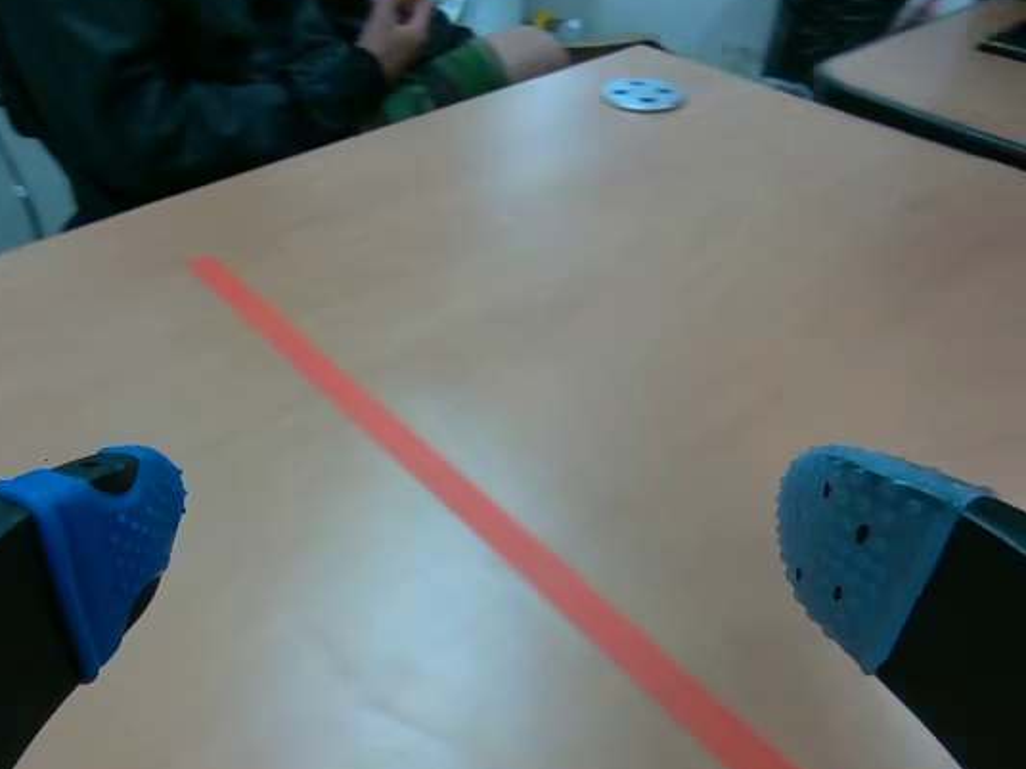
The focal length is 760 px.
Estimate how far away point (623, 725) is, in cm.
28.1
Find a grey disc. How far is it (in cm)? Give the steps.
Position in the image: (638, 94)
Endpoints: (603, 95), (684, 95)
Size in pixels = 684 - 603 = 81 px
Actual size: about 7.5 cm
Depth = focal length * actual size / size in pixels = 760 * 7.5 / 81 = 70.4 cm
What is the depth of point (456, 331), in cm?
43.5
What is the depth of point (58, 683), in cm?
9.0
